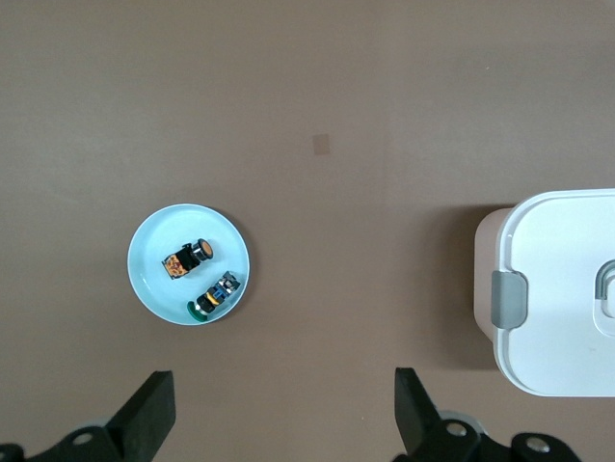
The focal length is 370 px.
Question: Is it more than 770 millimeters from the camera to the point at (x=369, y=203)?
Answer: No

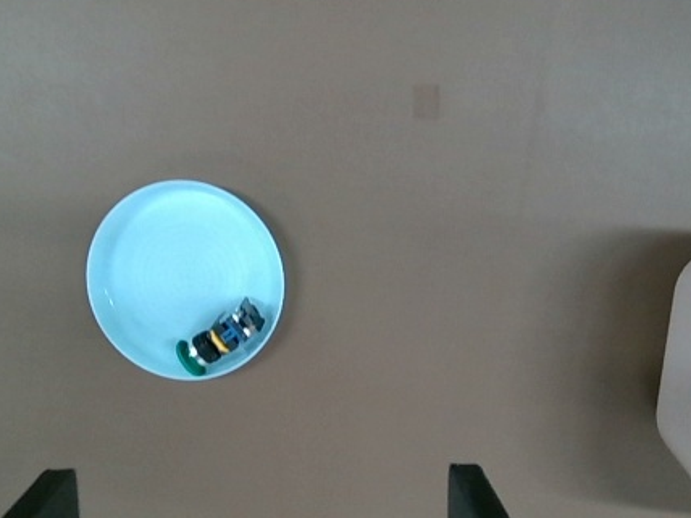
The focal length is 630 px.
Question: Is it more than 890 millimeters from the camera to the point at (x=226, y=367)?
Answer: No

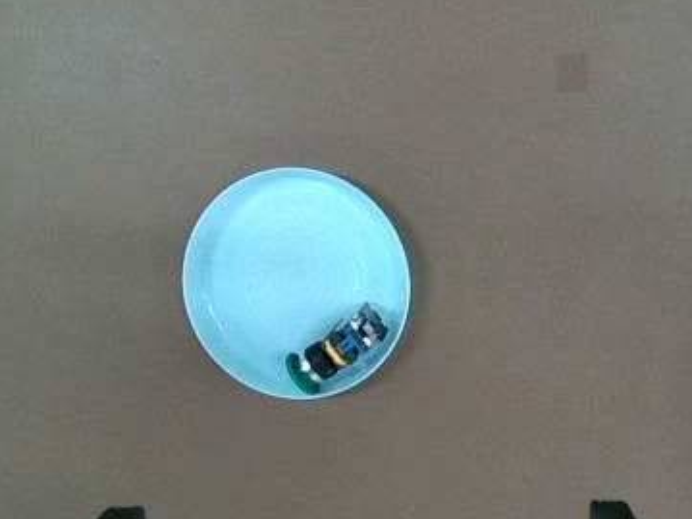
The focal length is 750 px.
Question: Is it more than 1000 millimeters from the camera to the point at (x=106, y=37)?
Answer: No

